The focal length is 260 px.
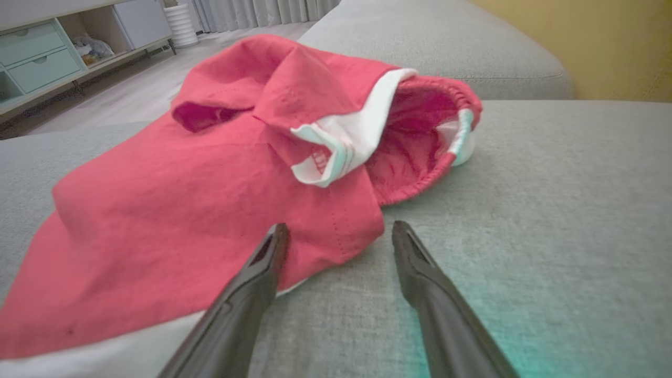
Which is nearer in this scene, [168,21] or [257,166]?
[257,166]

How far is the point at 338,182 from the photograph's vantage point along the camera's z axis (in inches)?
4.10

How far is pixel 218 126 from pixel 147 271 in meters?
0.071

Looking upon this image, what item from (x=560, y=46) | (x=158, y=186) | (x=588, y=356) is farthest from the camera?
(x=560, y=46)

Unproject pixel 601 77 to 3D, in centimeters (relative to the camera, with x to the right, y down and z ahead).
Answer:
(40.2, -20.0, 36.9)

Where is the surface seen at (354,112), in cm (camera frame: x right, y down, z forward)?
(0.9, -4.8, 12.7)

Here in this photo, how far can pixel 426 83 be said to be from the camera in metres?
0.134

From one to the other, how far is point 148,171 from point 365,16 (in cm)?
74.6

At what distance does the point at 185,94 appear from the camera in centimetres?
13.5

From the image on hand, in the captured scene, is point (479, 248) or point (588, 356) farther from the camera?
point (479, 248)

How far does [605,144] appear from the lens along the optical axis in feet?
0.537

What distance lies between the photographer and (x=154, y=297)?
0.282 feet

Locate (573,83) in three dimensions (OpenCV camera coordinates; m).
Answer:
(0.392, -0.210, 0.410)

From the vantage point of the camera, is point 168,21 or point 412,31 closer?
point 412,31

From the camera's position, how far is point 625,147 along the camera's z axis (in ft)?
0.525

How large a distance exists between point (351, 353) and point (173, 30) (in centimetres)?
338.4

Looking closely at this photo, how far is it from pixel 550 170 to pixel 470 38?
427 mm

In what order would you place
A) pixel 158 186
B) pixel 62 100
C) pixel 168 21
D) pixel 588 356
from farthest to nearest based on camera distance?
pixel 168 21 > pixel 62 100 > pixel 158 186 > pixel 588 356

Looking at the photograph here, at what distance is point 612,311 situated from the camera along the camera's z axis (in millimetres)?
87

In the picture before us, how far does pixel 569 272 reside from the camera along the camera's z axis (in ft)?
0.322

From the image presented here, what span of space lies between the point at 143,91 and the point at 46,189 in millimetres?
1968

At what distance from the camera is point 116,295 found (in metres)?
0.084

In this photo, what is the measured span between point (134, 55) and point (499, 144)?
10.749 ft
